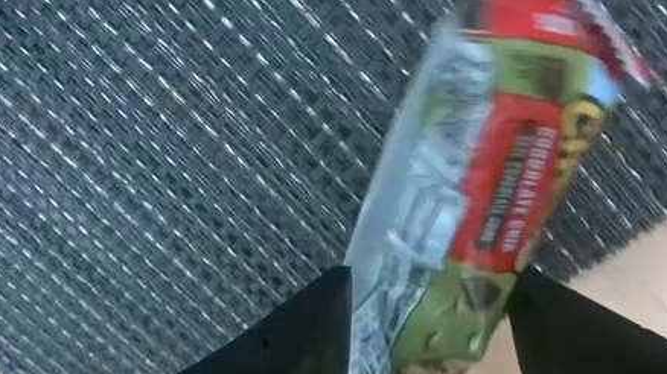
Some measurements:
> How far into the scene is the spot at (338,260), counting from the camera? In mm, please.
Around 125 millimetres
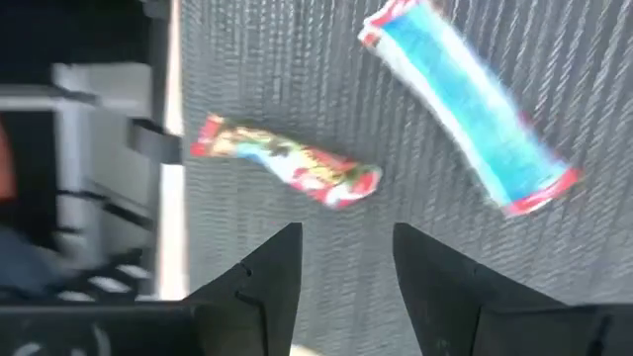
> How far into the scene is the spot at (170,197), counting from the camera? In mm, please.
Around 293 millimetres
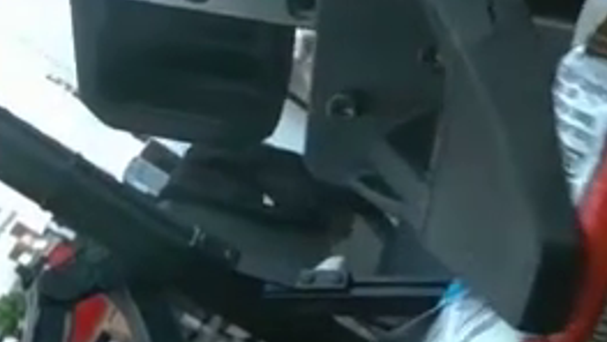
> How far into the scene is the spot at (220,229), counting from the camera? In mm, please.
Around 1812 millimetres
